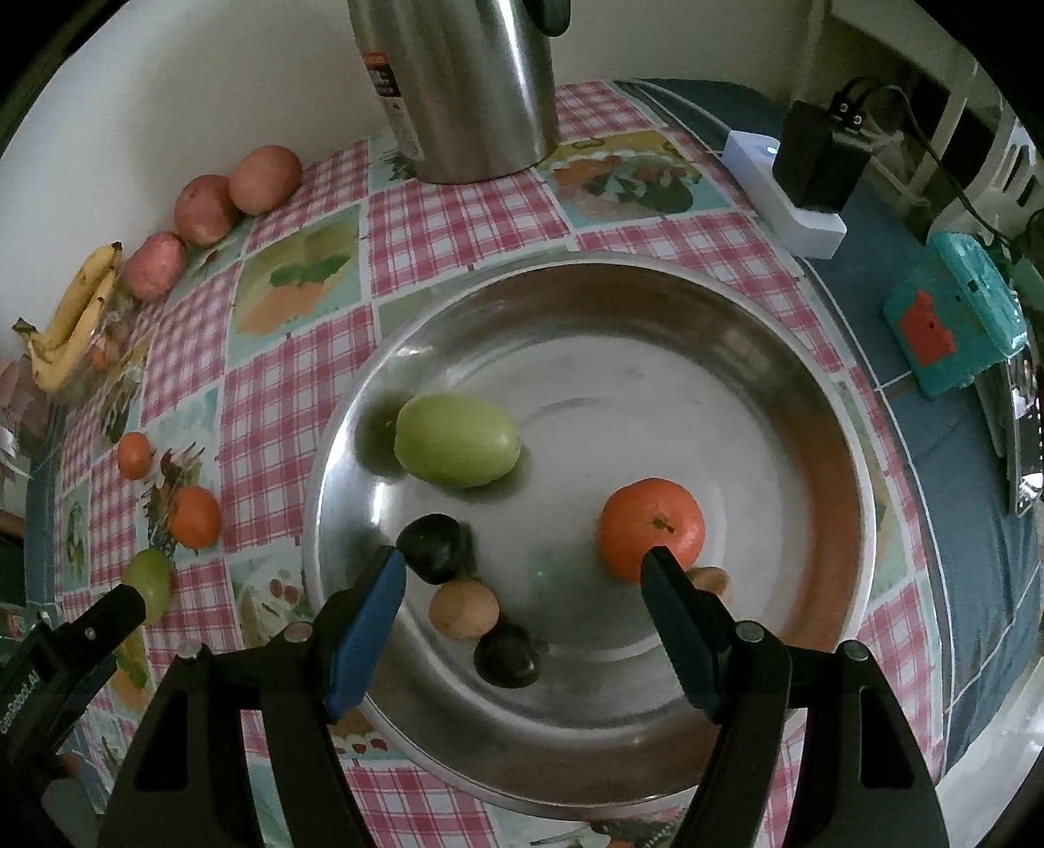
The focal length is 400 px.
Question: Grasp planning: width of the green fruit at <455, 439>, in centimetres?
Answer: 4.9

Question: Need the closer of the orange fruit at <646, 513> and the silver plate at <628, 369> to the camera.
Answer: orange fruit

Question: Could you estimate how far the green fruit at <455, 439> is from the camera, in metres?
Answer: 0.145

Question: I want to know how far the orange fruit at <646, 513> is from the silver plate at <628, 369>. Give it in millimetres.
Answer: 76

